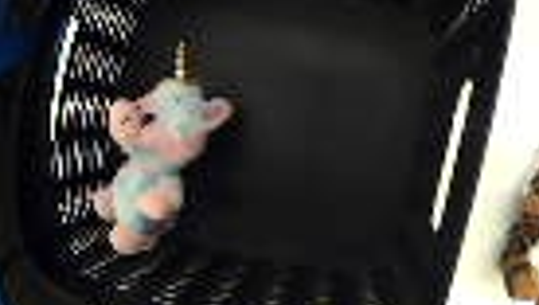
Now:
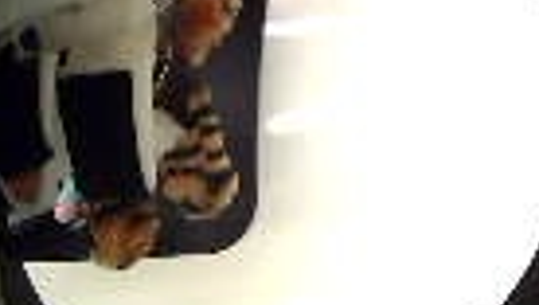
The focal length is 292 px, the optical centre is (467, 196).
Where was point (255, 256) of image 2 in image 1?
out of view
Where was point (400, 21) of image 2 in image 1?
out of view
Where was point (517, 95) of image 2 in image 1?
out of view
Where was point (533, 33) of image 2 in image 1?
out of view
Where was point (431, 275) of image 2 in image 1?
out of view
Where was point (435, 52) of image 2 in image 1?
out of view
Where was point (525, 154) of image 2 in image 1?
out of view
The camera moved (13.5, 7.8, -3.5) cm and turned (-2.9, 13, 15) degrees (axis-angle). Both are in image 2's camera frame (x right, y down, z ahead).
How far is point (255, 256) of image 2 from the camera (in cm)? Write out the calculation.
Same point in image 1: out of view, so can't triangulate
Depth by eye ≈ 30.8 cm
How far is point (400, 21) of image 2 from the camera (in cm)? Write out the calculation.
Same point in image 1: out of view, so can't triangulate
Depth by eye ≈ 38.7 cm
